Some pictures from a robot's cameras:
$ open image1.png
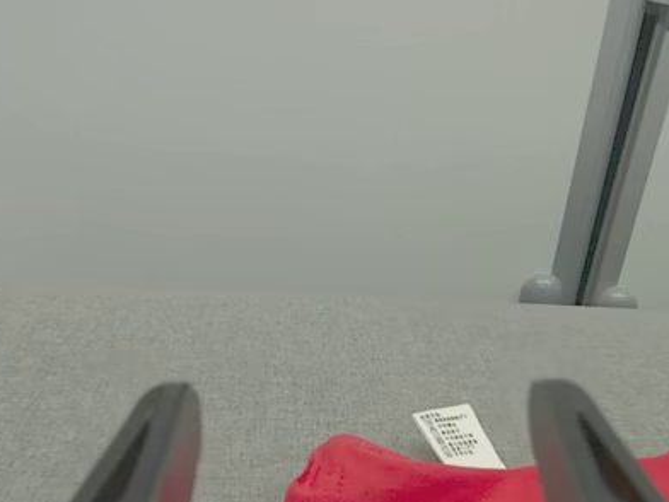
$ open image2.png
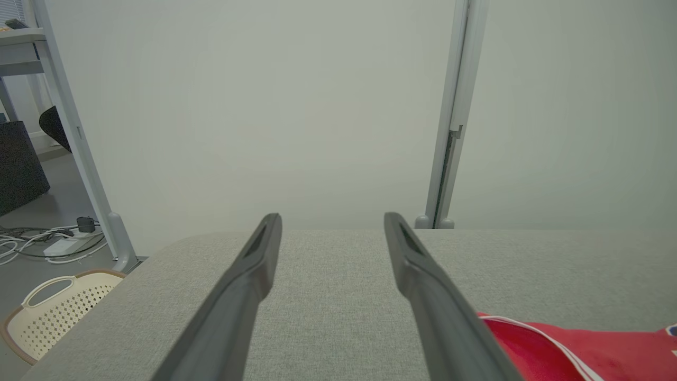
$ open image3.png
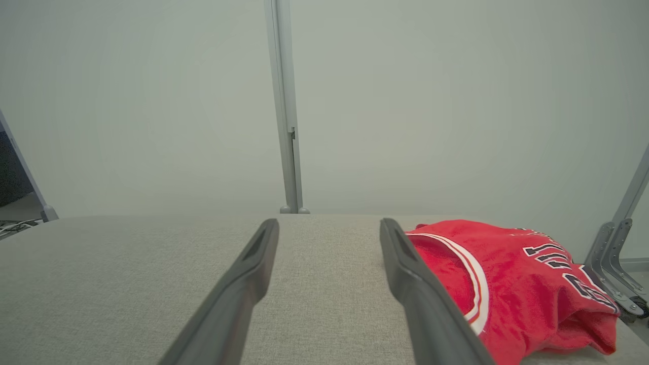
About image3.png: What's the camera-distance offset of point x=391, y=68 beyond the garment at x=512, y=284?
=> about 39 cm
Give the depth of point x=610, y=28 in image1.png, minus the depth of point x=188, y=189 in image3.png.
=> -18 cm
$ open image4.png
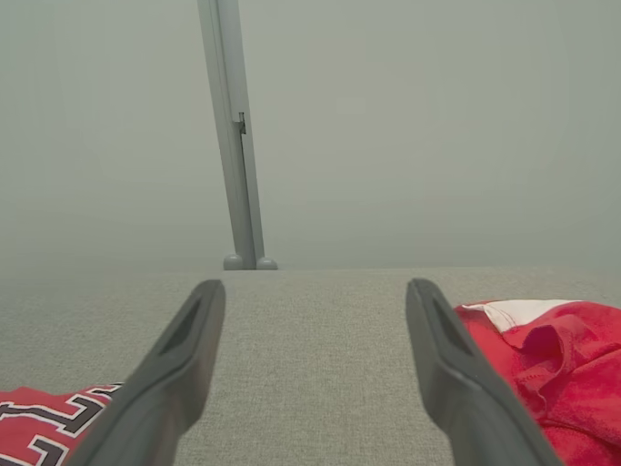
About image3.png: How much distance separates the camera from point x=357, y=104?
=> about 69 cm
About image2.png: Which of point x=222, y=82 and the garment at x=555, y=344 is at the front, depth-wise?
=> the garment at x=555, y=344
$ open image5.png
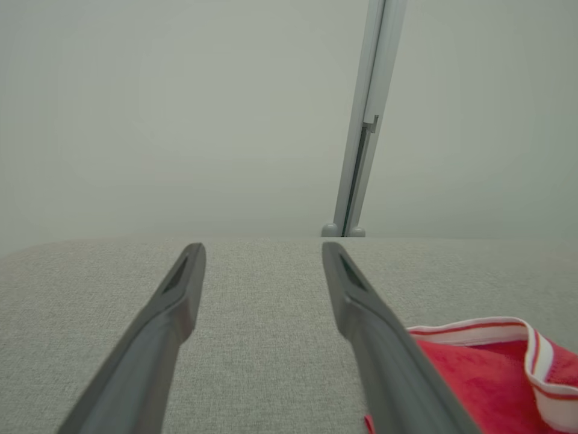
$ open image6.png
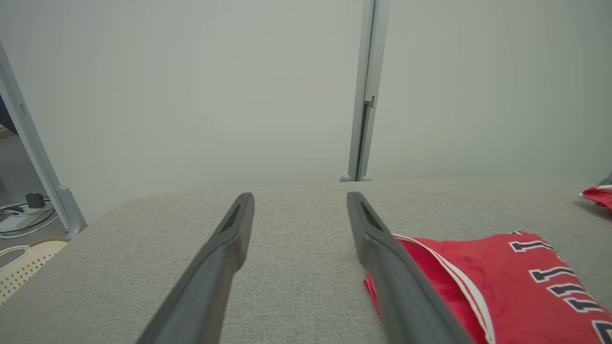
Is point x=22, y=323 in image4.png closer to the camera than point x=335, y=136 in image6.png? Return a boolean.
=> true
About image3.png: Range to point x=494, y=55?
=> about 60 cm
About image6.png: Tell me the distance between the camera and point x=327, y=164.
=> about 80 cm
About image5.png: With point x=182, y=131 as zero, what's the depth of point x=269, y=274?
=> about -30 cm
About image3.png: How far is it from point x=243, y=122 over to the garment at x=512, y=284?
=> about 74 cm
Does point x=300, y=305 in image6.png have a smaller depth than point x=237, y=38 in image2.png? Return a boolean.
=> true
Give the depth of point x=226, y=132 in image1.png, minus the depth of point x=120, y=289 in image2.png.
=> 40 cm
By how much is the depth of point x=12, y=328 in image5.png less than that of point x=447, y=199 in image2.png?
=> 50 cm
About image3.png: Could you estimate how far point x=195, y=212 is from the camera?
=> about 91 cm
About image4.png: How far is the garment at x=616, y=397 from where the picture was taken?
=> about 27 cm
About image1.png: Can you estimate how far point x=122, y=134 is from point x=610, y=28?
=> about 42 cm
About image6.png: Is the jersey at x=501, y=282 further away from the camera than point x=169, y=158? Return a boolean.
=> false
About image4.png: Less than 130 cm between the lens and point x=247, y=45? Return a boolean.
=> true
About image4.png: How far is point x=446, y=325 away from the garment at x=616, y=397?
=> about 26 cm
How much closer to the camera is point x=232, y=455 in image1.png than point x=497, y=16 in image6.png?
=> 30 cm
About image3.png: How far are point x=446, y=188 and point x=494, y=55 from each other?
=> about 36 cm
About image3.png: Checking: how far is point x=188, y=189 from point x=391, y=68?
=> about 75 cm
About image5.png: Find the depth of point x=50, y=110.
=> about 59 cm
